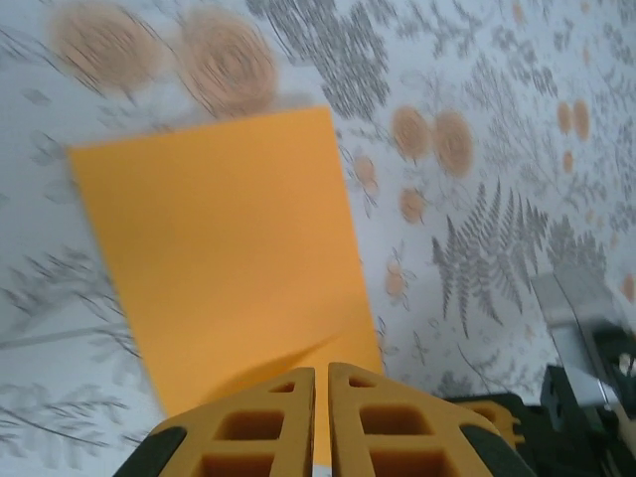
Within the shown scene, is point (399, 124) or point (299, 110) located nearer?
point (299, 110)

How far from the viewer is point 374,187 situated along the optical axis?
7.68 inches

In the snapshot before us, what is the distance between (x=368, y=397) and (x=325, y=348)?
0.103m

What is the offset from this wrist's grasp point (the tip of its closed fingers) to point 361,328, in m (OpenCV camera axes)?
(0.021, 0.008, 0.094)

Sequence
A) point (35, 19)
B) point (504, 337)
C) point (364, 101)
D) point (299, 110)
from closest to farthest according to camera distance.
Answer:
1. point (35, 19)
2. point (299, 110)
3. point (364, 101)
4. point (504, 337)

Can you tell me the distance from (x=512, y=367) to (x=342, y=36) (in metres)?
0.246

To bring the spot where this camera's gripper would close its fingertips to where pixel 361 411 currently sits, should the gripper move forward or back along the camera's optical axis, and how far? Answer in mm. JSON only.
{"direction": "back", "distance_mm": 23}

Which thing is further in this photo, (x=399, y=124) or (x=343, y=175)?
(x=399, y=124)

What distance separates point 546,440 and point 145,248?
0.173 metres

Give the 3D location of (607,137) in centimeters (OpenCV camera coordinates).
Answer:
(31.0, -10.7, 40.8)

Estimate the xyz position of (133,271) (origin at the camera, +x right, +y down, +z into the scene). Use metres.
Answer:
(-0.059, 0.011, 0.127)

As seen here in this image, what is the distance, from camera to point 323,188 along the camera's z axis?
17.5 centimetres

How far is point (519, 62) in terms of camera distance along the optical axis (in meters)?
0.292

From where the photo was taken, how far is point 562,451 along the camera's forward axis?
15.2cm

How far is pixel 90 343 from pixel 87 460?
3.6cm

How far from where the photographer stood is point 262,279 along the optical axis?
0.512 ft

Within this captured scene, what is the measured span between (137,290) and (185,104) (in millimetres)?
67

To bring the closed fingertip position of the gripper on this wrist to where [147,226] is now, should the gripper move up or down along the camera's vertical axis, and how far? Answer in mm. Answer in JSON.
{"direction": "up", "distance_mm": 39}

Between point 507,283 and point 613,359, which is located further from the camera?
point 507,283

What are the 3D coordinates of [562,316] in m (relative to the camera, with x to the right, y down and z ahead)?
(0.085, 0.027, 0.133)

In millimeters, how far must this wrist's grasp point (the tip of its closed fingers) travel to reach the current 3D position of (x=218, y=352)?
63

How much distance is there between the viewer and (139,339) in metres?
0.128

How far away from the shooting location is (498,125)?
0.887ft

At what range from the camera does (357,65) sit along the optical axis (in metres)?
0.190

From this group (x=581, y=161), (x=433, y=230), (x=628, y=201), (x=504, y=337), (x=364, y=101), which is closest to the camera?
(x=364, y=101)

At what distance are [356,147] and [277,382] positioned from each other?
0.436 feet

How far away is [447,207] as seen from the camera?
233mm
